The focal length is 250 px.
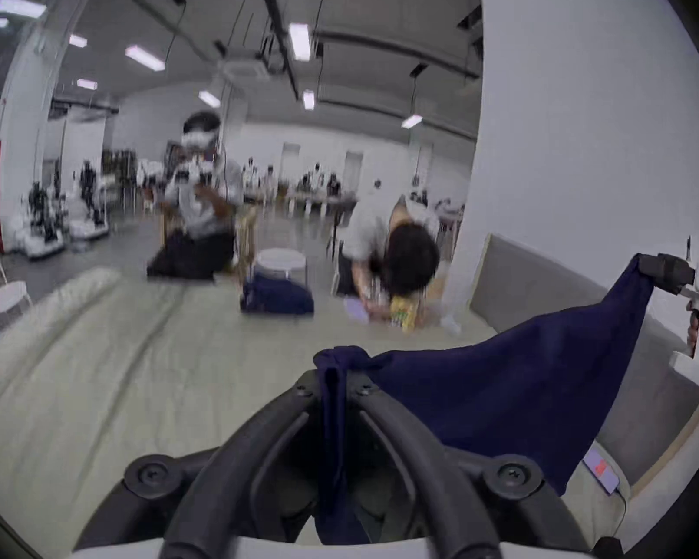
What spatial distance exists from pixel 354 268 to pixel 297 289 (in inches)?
12.29

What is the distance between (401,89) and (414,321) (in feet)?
33.217

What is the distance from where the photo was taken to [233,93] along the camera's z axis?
6.757 metres

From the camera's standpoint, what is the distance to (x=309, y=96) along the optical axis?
6013 mm

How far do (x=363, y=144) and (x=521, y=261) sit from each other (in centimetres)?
903.8

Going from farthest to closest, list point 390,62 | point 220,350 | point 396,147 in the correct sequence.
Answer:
point 396,147 > point 390,62 > point 220,350

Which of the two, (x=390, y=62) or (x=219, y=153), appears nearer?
(x=219, y=153)

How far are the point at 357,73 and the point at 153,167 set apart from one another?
9245 mm

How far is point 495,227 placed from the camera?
1.184 metres

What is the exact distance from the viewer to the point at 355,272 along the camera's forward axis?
3.587 ft

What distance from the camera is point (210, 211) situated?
1159mm

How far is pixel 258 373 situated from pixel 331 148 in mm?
9264

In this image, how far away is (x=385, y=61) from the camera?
19.053 feet

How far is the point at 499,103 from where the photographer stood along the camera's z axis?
3.411 ft

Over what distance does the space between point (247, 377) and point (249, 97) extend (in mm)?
10049

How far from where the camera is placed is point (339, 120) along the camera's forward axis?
7.875m

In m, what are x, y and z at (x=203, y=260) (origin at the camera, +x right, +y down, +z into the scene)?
(-0.692, -0.087, 1.040)

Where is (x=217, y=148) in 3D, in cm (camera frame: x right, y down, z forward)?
(-71.3, -71.5, 109.4)

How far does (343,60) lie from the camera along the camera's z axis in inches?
239.36

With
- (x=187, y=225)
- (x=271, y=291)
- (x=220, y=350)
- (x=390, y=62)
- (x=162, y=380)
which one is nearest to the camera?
(x=162, y=380)

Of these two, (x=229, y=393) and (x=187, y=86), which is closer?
(x=229, y=393)

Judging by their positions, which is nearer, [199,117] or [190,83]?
[199,117]

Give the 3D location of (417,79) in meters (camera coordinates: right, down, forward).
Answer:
(2.495, -6.919, 6.537)
